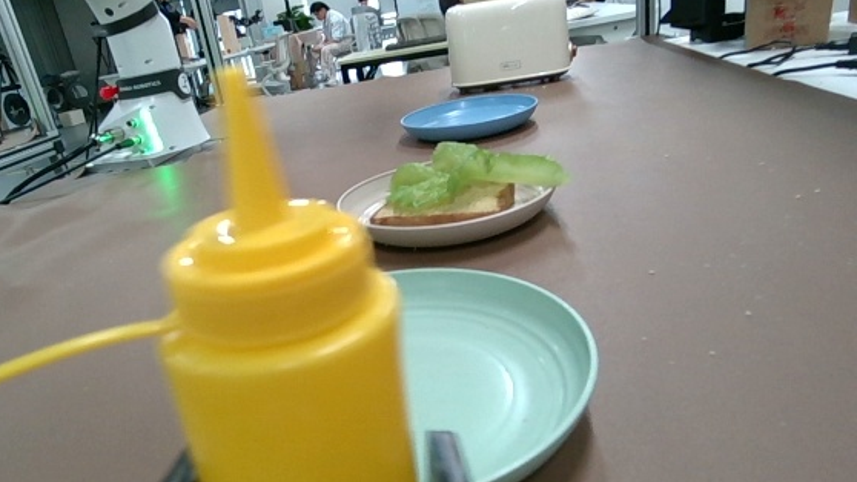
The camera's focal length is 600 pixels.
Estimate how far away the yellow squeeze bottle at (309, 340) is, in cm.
10.2
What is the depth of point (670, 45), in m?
1.330
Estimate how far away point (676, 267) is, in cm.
38.2
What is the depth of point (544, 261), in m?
0.424
